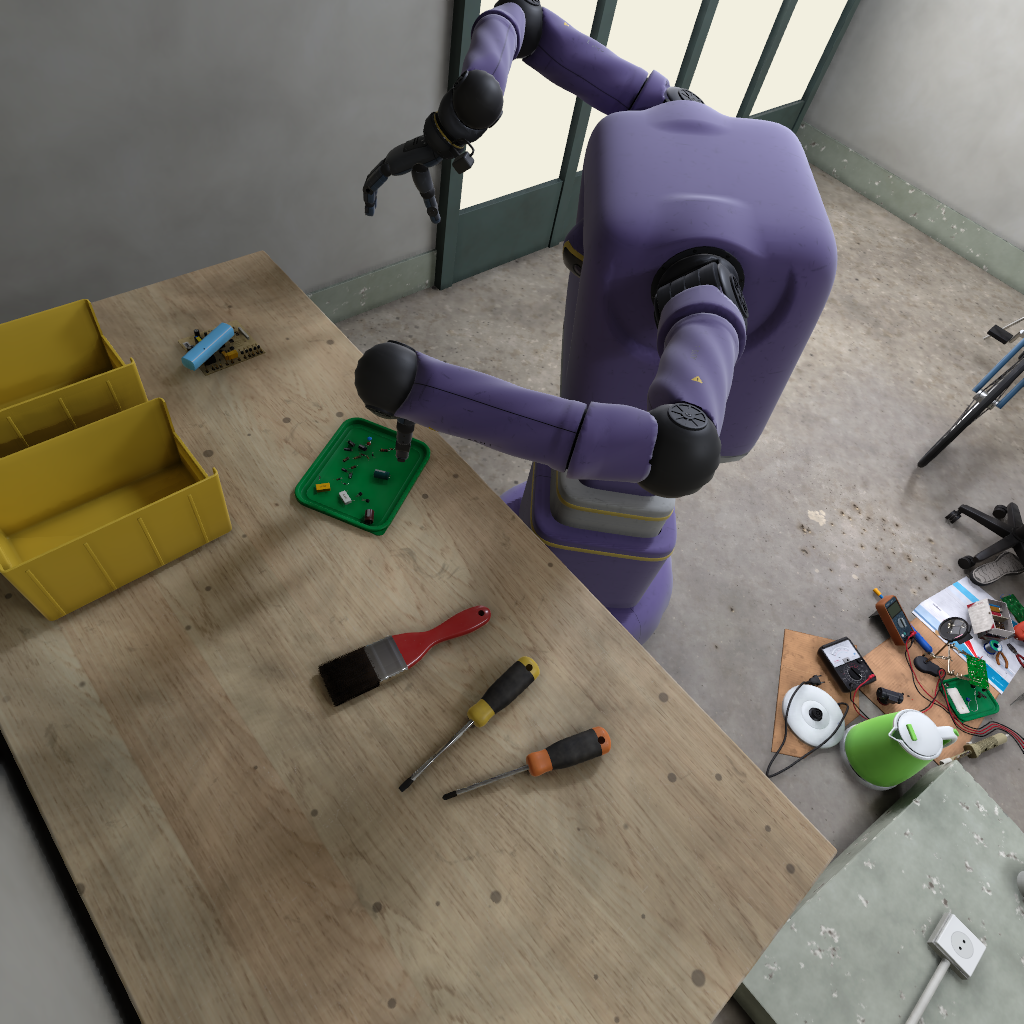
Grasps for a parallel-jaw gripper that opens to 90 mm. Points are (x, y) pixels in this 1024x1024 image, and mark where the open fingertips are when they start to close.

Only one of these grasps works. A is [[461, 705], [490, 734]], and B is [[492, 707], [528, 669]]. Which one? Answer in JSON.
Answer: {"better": "A", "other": "too_narrow"}

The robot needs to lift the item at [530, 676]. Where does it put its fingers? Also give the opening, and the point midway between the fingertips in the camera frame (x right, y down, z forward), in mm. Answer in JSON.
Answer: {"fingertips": [[470, 702], [491, 728]], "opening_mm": 40, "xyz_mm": [-38, 242, 807]}

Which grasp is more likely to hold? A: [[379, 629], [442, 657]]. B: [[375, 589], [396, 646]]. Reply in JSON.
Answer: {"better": "A", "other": "finger_hits_object"}

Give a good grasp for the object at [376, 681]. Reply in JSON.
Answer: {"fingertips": [[400, 623], [425, 671]]}

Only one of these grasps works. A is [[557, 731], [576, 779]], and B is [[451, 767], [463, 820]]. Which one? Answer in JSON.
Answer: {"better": "A", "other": "off_balance"}

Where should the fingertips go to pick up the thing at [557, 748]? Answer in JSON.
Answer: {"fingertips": [[519, 750], [533, 789]]}

